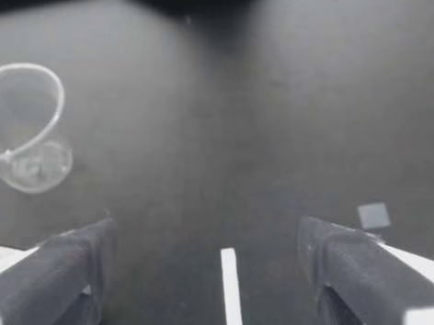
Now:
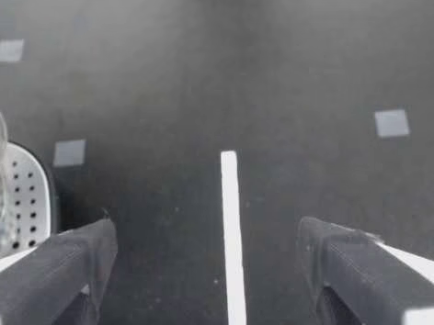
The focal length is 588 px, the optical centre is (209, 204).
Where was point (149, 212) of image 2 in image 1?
[158, 309]
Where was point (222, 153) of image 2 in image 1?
[222, 251]
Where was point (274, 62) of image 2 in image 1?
[265, 165]
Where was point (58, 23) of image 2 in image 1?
[71, 138]
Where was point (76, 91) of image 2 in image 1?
[89, 199]
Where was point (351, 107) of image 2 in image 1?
[336, 203]
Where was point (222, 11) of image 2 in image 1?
[216, 120]
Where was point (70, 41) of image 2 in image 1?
[82, 154]
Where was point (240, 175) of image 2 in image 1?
[239, 270]
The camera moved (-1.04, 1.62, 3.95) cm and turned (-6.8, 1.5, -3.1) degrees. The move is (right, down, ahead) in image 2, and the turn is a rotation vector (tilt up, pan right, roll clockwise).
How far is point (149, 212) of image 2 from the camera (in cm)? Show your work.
Same point in image 1: (158, 309)
Lens distortion: small
Without the rotation = (158, 309) rotated by (6.8, -1.5, 3.1) degrees = (140, 235)
Parallax in y = 235 - 212 = 23 px
Pixels from centre = 235 - 204 = 31 px
Depth = (focal length * move down - pixels from centre * move ahead) / parallax = (588 * 1.62 - 31 * 3.95) / 23 = (952.56 - 122.45) / 23 = 830.11 / 23 = 36.1 cm
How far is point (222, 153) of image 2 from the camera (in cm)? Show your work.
Same point in image 1: (222, 251)
Lens distortion: small
Without the rotation = (222, 251) rotated by (6.8, -1.5, 3.1) degrees = (206, 181)
Parallax in y = 181 - 153 = 28 px
Pixels from centre = 181 - 204 = -23 px
Depth = (focal length * move down - pixels from centre * move ahead) / parallax = (588 * 1.62 - (-23) * 3.95) / 28 = (952.56 - (-90.85)) / 28 = 1043.41 / 28 = 37.3 cm
